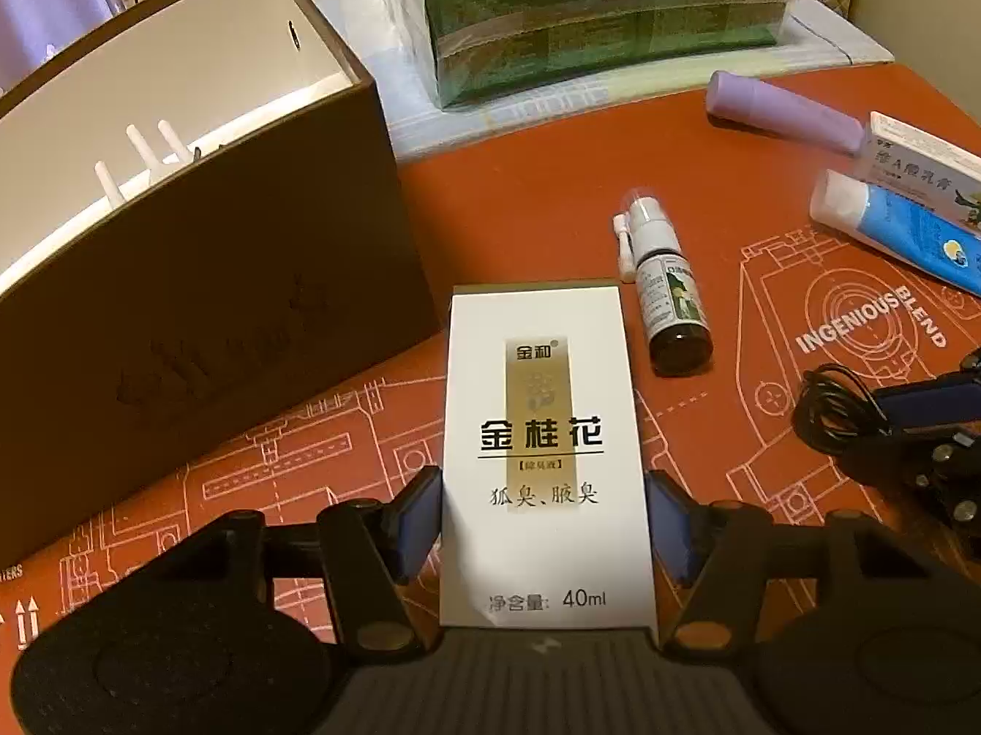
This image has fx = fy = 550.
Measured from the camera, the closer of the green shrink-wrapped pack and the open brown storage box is the open brown storage box.
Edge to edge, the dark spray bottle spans 2.4 cm.
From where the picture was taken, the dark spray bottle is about 20.4 cm away.
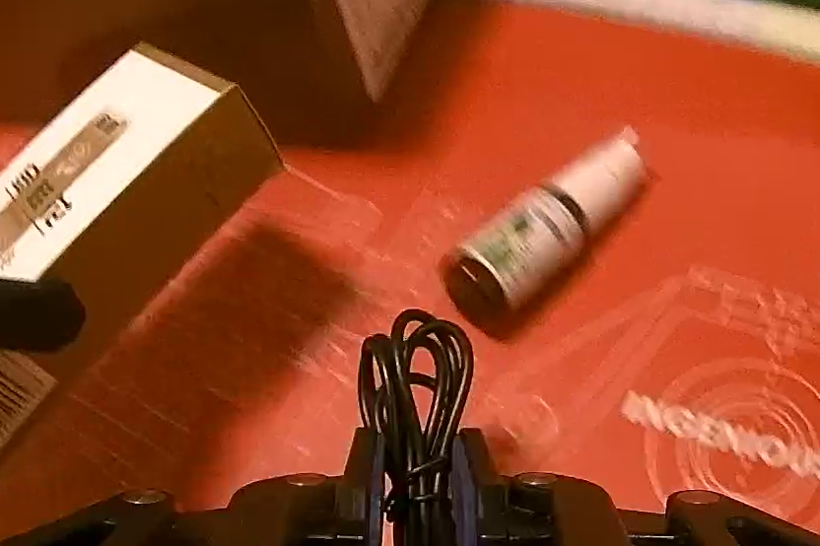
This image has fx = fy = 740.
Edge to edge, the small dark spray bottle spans 2.9 cm.
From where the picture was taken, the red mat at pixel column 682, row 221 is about 24.8 cm away.
